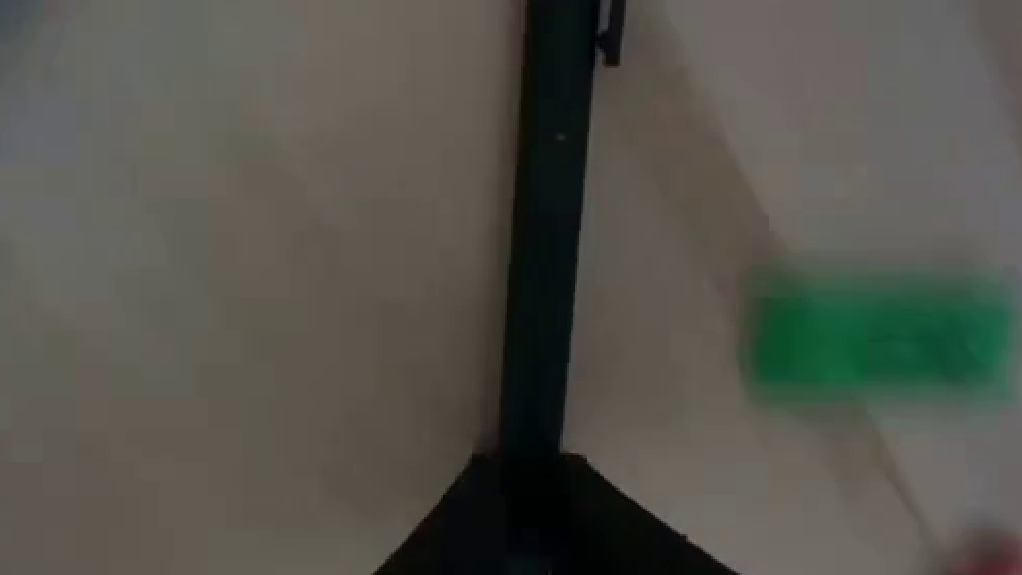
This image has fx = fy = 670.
(1) With the camera turning rightward, would whatever is at the centre of the current view leave the shot earlier or later than the green eraser? Format: JSON
Solution: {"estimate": "earlier"}
(2) Which side edge, left or right, could the green eraser reach only after the longer sideways trip? Format: JSON
Solution: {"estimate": "left"}
